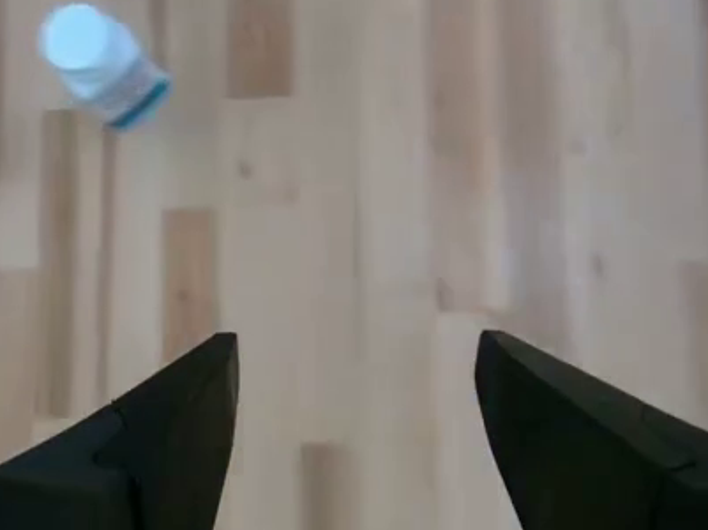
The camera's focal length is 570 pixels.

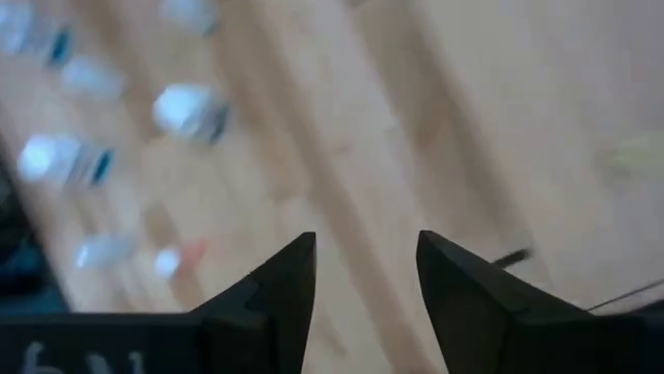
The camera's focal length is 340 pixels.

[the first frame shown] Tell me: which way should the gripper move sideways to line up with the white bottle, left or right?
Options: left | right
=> left
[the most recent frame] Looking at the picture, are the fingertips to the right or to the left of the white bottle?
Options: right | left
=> right
